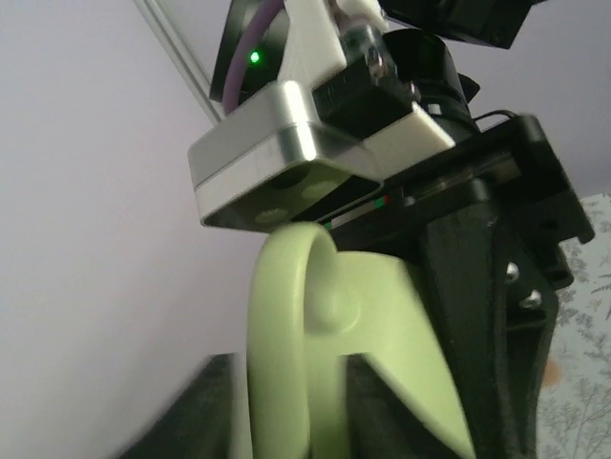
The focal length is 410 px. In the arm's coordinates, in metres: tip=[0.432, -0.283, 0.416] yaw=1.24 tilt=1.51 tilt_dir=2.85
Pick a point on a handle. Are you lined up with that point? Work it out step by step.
Handle: at (284, 316)
Where the gripper would land if it went straight down: (287, 378)
Error right in the picture ≈ 0.008 m
Error up in the picture ≈ 0.001 m
Picture right, in the arm's axes = (cos(yaw), sin(yaw)) = (cos(1.24), sin(1.24)) = (0.325, 0.946)
Picture up, in the arm's axes = (-sin(yaw), cos(yaw)) = (-0.946, 0.325)
Move = error right · picture right + error up · picture up = 0.008 · (0.325, 0.946) + 0.001 · (-0.946, 0.325) = (0.002, 0.008) m
New position = tip + move = (0.432, -0.283) + (0.002, 0.008) = (0.434, -0.275) m
Distance to move = √(0.002² + 0.008²) = 0.008 m
Lined up (within 0.02 m)? 0.008 < 0.02, so yes
